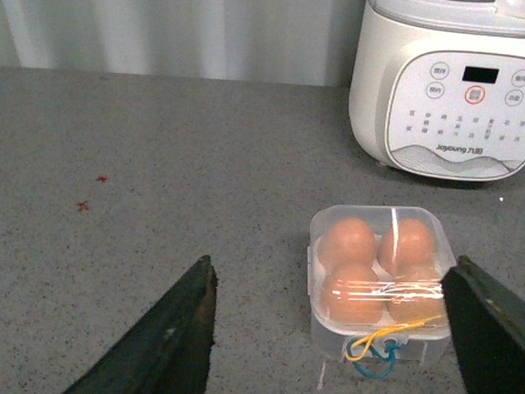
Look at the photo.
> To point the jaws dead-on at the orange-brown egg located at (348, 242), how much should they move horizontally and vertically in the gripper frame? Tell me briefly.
Go 3.5 cm right and 13.9 cm down.
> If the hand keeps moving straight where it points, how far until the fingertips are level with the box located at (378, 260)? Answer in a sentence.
The gripper's remaining advance to be level with the box is 18.3 cm.
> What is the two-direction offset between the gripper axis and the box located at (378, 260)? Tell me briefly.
Move 5.8 cm right and 15.2 cm down.
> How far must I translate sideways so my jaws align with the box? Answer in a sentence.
The lateral offset of the box from the gripper fingertips is 5.8 cm right.
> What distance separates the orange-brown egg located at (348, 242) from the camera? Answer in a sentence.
In this image, the depth of the orange-brown egg located at (348, 242) is roughly 33.2 cm.
